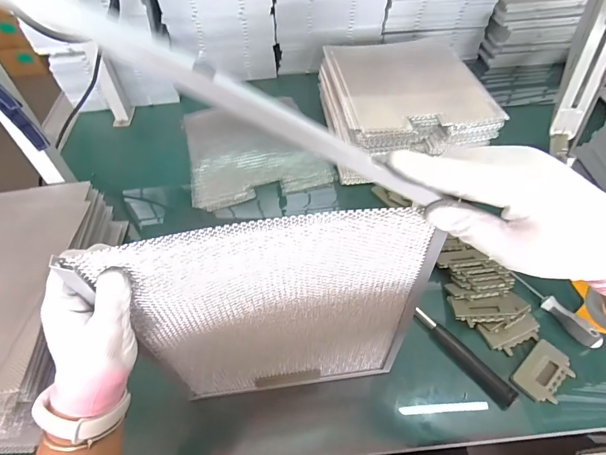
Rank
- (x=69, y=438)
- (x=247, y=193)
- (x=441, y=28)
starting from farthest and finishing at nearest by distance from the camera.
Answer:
(x=441, y=28) → (x=247, y=193) → (x=69, y=438)

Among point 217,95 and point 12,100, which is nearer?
point 12,100

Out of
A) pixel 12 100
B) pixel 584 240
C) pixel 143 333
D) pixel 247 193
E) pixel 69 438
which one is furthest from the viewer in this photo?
pixel 247 193

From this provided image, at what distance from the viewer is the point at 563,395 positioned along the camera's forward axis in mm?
671

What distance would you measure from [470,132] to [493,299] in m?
0.318

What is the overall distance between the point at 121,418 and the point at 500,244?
1.122ft

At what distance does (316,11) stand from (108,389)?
91.5 cm

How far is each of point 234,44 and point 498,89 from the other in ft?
2.350

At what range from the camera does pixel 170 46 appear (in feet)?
2.907

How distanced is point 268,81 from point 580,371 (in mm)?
943

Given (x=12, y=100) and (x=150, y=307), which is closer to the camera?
(x=150, y=307)

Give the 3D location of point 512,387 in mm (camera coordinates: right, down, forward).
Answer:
(289, 221, 512)

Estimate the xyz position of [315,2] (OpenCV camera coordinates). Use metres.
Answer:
(0.031, -0.538, 0.885)

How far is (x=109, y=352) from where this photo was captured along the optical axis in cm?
27.4

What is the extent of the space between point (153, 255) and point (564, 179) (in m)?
0.285

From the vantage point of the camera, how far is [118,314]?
27.0cm

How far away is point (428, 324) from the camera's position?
21.76 inches

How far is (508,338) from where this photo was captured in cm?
53.9

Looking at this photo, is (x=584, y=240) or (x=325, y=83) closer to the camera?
(x=584, y=240)

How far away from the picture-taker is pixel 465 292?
0.566 meters

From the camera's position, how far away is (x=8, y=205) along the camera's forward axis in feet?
1.966

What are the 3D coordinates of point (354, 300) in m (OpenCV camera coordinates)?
(0.051, 0.072, 0.365)

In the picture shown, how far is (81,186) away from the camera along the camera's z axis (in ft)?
1.974
